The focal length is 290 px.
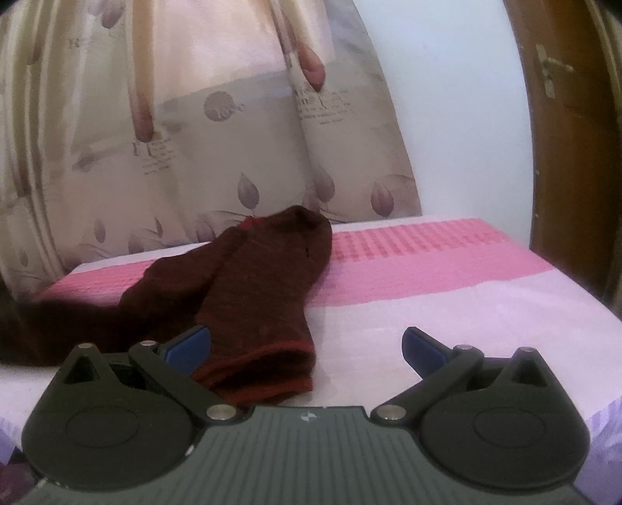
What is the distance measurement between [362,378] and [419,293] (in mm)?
165

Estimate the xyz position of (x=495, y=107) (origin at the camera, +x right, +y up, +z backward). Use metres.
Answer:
(0.499, 0.399, -0.572)

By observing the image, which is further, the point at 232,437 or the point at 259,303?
the point at 259,303

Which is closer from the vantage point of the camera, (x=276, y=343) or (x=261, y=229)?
(x=276, y=343)

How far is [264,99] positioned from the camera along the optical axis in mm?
600

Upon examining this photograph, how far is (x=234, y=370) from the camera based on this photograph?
0.210 metres

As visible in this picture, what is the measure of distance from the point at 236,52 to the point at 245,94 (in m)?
0.121

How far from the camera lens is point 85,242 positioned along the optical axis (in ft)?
2.414

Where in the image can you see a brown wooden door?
(563, 136)

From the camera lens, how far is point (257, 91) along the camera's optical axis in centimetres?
59.3

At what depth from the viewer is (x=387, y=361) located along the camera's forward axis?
0.255m

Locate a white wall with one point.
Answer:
[458, 115]

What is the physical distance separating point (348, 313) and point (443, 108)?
22.76 inches

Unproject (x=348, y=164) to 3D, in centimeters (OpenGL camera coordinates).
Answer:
(9.5, 21.2, -63.6)

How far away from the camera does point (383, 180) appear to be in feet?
2.166

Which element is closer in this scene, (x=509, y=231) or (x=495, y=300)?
(x=495, y=300)

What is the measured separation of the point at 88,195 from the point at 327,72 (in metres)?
0.750

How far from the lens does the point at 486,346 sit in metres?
0.240

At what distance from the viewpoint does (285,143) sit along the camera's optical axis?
64.1 centimetres
